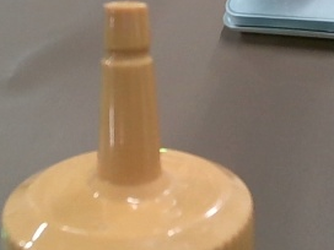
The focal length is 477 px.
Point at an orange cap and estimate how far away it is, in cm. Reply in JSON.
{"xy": [128, 223], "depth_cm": 8.5}
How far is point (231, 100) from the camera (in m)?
0.503
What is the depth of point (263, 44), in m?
0.541
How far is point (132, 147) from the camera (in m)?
0.093
